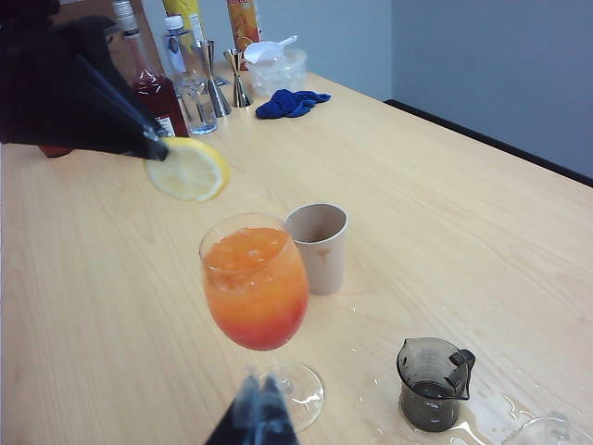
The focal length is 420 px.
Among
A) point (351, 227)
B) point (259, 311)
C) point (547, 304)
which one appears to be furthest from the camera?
point (351, 227)

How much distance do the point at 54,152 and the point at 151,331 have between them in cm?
64.2

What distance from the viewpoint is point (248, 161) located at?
81.6 cm

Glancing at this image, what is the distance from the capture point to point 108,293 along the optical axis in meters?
0.565

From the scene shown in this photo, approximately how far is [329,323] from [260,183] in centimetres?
34.0

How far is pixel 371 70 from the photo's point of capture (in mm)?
2428

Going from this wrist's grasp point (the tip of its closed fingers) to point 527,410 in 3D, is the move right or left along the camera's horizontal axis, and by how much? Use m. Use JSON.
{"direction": "right", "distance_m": 0.209}

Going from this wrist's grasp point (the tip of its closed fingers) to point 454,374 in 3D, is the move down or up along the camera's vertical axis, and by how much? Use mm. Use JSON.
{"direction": "down", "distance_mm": 98}

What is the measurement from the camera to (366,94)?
249.5cm

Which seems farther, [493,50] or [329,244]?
[493,50]

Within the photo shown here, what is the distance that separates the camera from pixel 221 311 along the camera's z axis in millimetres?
297

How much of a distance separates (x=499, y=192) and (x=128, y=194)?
629 mm

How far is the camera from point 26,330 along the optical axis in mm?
531

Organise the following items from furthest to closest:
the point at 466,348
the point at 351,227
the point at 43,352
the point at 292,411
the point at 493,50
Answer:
the point at 493,50
the point at 351,227
the point at 43,352
the point at 466,348
the point at 292,411

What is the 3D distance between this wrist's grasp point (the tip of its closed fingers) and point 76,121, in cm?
20.3

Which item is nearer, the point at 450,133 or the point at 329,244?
the point at 329,244

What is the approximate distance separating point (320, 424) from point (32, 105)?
13.32 inches

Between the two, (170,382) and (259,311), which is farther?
(170,382)

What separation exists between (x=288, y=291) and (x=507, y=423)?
0.240 metres

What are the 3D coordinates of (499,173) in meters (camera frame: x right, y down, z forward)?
(0.314, -0.075, 0.672)

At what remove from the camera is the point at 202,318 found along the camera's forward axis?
510mm

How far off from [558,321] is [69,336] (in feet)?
1.821

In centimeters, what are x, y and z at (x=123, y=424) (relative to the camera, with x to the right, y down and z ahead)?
(-17.4, 19.8, 41.4)

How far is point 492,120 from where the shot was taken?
200.8 cm

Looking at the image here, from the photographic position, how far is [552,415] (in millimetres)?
368

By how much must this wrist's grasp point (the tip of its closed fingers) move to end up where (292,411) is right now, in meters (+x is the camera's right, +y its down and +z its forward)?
(0.000, 0.143, 0.306)

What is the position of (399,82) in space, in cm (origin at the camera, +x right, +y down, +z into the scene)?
(57.2, -81.1, 246.6)
